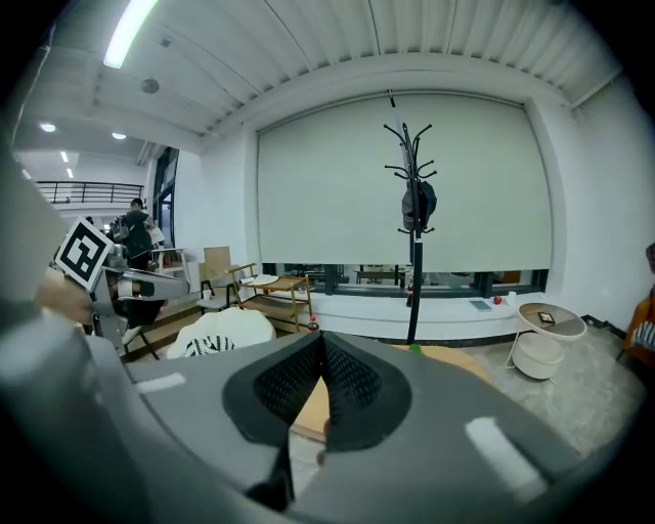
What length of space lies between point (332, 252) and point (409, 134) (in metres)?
1.375

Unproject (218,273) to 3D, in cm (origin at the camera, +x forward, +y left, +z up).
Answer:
(187.7, 145.0, -27.4)

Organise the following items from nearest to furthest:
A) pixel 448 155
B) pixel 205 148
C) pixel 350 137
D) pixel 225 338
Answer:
pixel 225 338 < pixel 448 155 < pixel 350 137 < pixel 205 148

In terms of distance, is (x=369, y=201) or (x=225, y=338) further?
(x=369, y=201)

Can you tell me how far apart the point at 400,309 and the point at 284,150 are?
205.5 cm

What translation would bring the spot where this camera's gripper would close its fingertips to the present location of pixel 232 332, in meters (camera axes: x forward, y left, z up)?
(0.908, 0.694, -0.547)

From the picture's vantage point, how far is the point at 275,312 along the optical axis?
46.09 inches

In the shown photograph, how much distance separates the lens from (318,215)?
1537 mm

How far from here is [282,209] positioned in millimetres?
1673

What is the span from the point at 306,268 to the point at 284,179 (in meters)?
1.118

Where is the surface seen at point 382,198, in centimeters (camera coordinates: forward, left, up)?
(131.0, -52.1, 50.4)

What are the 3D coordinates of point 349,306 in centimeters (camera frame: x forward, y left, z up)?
(140.3, -23.4, -49.5)

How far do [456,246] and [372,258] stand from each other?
0.788 meters

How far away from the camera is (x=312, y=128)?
4.684 ft

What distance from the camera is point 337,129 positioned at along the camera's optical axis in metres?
1.346

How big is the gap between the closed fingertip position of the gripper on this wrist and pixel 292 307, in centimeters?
129.3

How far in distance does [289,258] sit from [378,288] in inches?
41.31

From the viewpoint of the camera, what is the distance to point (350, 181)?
1386 millimetres

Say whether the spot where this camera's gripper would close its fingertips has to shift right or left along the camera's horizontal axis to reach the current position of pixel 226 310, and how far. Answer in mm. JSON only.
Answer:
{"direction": "left", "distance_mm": 850}

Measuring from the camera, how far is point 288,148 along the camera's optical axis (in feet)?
5.109

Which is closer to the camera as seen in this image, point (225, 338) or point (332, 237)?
point (225, 338)

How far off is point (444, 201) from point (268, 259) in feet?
6.372

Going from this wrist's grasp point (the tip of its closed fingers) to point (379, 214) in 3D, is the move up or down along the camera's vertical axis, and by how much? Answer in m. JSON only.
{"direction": "up", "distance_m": 0.411}

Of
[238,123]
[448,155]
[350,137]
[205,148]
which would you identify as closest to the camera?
[448,155]

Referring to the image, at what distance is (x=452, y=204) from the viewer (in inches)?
43.04

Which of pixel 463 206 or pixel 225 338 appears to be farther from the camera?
pixel 463 206

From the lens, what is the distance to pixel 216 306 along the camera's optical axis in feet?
4.078
